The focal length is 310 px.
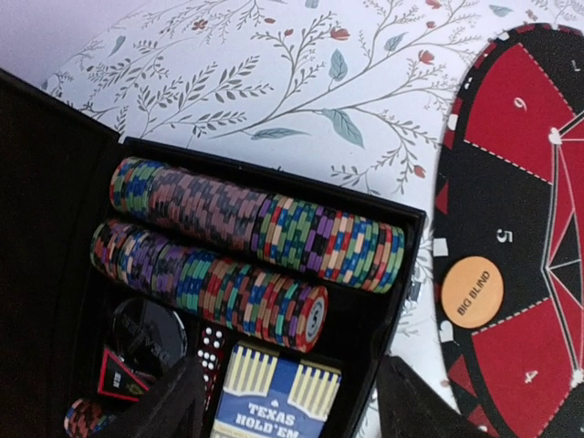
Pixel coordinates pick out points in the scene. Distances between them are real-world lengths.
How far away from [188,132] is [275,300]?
0.14m

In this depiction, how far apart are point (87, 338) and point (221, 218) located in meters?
0.13

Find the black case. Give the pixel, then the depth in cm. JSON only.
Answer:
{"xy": [55, 228], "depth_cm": 16.3}

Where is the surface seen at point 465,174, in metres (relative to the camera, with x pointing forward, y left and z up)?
(0.196, -0.125, 0.029)

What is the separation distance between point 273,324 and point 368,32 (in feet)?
0.76

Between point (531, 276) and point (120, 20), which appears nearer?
point (531, 276)

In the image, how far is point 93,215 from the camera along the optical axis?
177 millimetres

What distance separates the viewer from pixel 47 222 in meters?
0.16

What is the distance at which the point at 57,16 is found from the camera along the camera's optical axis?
20.6cm

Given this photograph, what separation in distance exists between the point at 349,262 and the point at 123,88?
0.24m

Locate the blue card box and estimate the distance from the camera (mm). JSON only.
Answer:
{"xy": [274, 406], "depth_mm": 160}

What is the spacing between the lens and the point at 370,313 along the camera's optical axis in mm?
169

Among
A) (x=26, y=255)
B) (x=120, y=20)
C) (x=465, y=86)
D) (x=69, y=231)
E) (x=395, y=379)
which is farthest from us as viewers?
(x=120, y=20)

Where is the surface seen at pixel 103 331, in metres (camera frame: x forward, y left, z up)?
(0.185, 0.133, -0.084)

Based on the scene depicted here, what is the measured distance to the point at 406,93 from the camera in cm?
21.2

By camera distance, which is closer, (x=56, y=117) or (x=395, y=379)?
(x=395, y=379)

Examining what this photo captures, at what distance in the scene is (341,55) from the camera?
222 millimetres

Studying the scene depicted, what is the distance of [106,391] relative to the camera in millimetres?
175

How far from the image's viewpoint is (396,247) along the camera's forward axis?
0.15 m

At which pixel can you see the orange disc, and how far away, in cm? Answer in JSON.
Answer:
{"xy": [471, 292], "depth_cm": 18.1}
